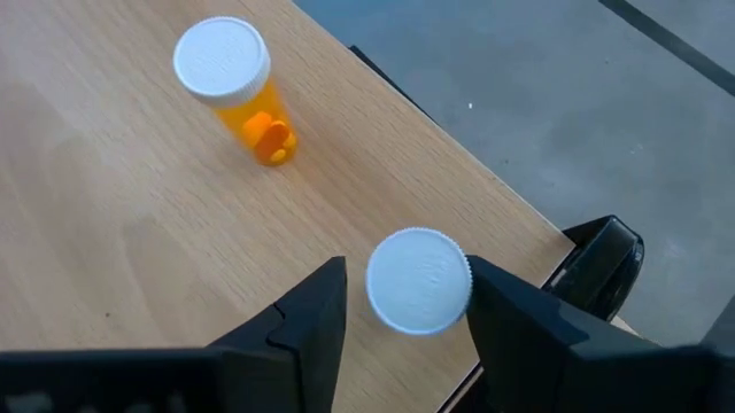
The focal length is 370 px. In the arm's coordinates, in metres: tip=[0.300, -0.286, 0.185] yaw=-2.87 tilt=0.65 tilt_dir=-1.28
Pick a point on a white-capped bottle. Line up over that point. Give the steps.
White-capped bottle: pixel (418, 281)
Spot straight below the gripper: (410, 270)
Gap right in the picture ≈ 0.001 m
Gap up in the picture ≈ -0.005 m
Picture right, in the arm's axes = (cos(yaw), sin(yaw)) = (cos(-2.87), sin(-2.87)) = (-0.963, -0.268)
Picture up, in the arm's axes = (-sin(yaw), cos(yaw)) = (0.268, -0.963)
Move = gap right · picture right + gap up · picture up = 0.001 · (-0.963, -0.268) + (-0.005) · (0.268, -0.963) = (-0.002, 0.005) m
Target = tip + move = (0.300, -0.286) + (-0.002, 0.005) = (0.298, -0.281) m
Length of the move = √((-0.002)² + 0.005²) = 0.005 m
Lined up to begin with (within 0.02 m)? 0.005 < 0.02, so yes
